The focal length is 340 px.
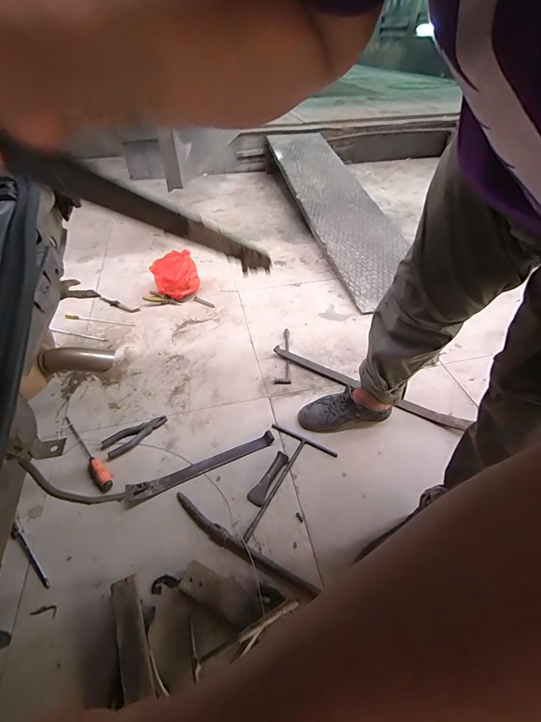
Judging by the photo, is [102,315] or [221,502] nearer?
[221,502]

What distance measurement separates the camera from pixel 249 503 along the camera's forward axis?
2.613ft

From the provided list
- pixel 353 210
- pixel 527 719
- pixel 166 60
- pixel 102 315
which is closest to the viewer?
pixel 527 719

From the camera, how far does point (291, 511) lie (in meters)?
0.789

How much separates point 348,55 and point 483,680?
0.377 m

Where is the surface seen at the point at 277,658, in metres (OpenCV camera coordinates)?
(0.003, 0.113, 0.129)

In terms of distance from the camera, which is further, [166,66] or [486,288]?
[486,288]

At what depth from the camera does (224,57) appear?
8.42 inches

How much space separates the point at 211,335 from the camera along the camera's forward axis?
1.243m

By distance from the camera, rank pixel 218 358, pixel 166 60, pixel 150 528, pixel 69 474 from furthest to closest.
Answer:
pixel 218 358 → pixel 69 474 → pixel 150 528 → pixel 166 60

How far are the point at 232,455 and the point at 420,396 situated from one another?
0.586m

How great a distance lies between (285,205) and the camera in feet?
6.775

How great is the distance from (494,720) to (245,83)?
13.38 inches

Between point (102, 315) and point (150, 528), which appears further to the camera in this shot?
point (102, 315)

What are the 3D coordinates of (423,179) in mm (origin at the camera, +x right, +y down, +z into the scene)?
(1076, -1270, 2383)

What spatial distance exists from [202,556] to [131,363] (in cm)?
66.6

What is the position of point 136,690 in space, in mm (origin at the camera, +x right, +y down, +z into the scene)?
(-214, 525, 540)

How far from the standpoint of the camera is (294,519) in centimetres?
77.8

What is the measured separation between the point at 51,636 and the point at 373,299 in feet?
4.352

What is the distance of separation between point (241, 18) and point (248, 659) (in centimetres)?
33.7

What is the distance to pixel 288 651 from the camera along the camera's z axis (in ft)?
0.425

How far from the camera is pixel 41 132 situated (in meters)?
0.162

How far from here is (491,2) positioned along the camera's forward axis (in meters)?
0.169
